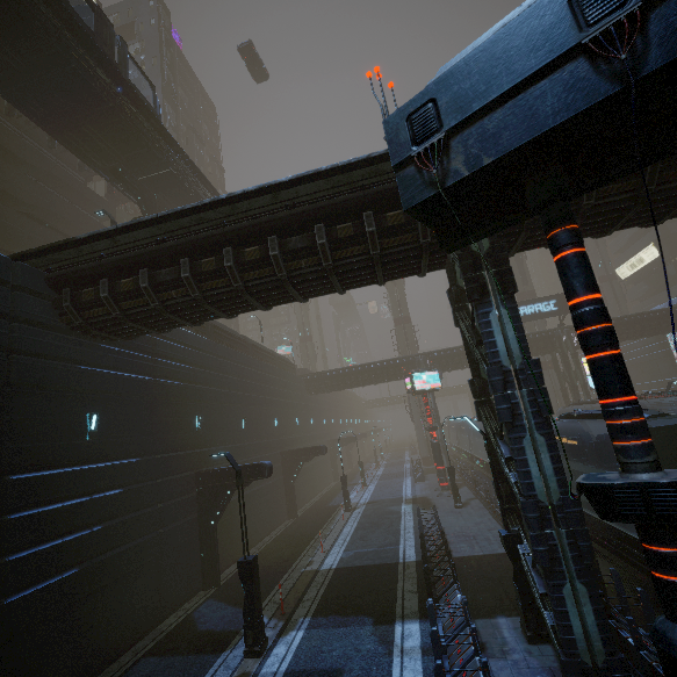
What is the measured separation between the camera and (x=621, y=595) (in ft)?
31.6

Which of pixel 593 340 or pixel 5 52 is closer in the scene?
pixel 593 340

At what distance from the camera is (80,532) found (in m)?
10.8

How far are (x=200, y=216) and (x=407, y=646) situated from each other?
12923mm

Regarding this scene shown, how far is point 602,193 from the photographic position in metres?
9.31

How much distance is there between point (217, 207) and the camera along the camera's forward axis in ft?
32.8

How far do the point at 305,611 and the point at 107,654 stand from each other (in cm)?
616

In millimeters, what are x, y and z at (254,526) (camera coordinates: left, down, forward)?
(5147, 11484, 22397)

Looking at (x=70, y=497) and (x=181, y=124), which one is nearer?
(x=70, y=497)

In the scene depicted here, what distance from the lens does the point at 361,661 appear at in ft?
31.1

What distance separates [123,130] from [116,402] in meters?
15.5

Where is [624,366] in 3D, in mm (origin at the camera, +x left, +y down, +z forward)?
(-2415, 237, 3236)

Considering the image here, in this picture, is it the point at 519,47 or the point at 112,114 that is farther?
the point at 112,114

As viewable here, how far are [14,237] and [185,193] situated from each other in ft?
34.2

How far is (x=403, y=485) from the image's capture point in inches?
1361

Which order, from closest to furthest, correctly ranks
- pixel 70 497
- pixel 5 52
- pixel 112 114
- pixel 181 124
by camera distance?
pixel 70 497 → pixel 5 52 → pixel 112 114 → pixel 181 124

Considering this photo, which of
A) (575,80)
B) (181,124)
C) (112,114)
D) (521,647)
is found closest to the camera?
(575,80)

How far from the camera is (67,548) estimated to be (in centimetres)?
1023

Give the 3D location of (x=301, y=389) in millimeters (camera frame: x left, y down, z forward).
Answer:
(3940, 5310, 38455)

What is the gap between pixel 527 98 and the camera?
3.52m

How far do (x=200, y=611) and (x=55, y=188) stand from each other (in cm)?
2971

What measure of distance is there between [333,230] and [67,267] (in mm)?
8324

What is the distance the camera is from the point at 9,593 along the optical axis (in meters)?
8.76
